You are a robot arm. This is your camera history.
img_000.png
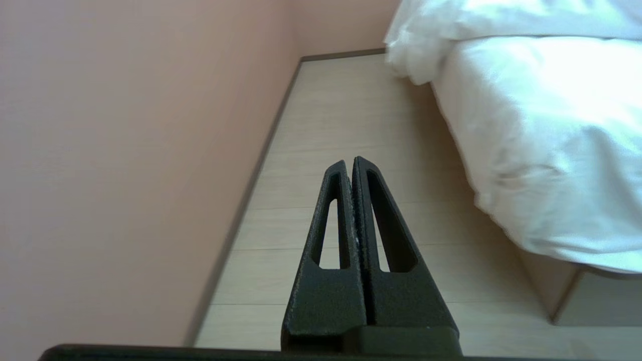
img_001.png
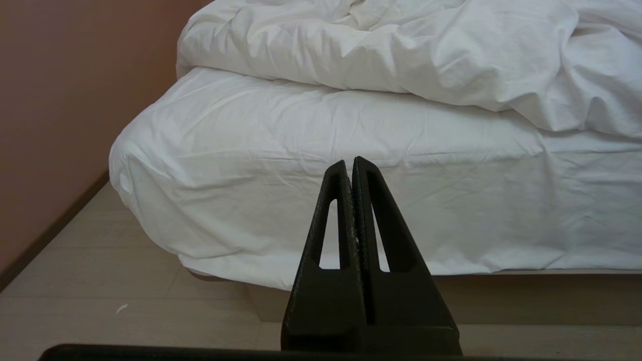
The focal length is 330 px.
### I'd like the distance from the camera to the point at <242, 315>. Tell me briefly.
Roughly 86.5 centimeters.

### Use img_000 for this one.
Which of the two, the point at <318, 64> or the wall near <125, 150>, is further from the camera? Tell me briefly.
The more distant is the point at <318, 64>.

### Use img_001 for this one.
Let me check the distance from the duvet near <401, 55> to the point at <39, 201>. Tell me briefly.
Approximately 134.4 centimeters.

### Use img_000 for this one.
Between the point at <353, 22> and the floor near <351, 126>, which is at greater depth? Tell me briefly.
The point at <353, 22> is farther.

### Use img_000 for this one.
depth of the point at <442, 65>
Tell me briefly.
It's 86.9 centimeters away.

